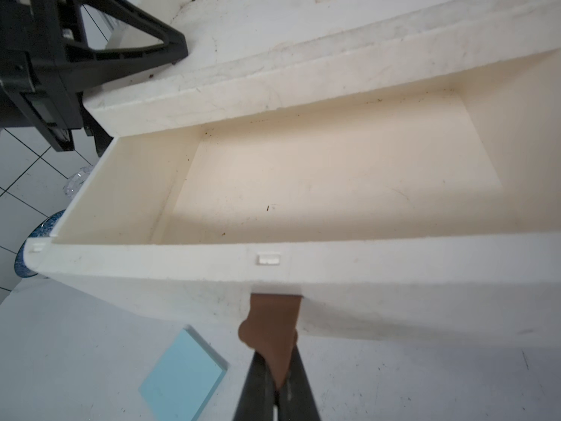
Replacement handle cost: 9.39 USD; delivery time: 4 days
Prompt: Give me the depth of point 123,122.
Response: I'd estimate 0.155 m.

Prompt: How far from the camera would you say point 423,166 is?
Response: 0.163 m from the camera.

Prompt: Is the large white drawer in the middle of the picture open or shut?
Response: It is open.

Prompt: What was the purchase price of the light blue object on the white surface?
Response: The photo does not show what the light blue object cost.

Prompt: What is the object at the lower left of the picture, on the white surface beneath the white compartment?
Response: It is a light blue, flat, square-shaped block or pad.

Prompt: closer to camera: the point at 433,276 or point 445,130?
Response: The point at 433,276 is in front.

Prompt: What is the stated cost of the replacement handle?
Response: 9.39 USD

